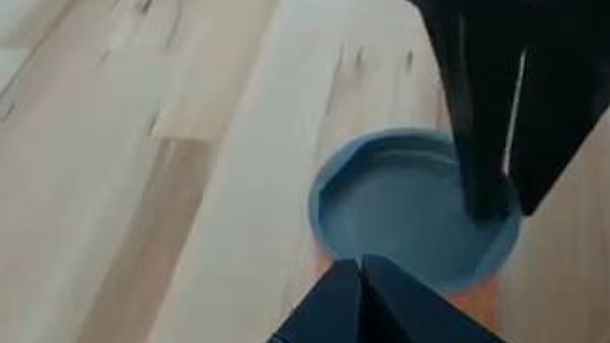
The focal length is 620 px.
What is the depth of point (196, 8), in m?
0.367
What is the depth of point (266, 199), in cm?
26.8
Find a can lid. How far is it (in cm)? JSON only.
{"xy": [389, 211], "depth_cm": 19.3}
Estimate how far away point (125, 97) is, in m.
0.319
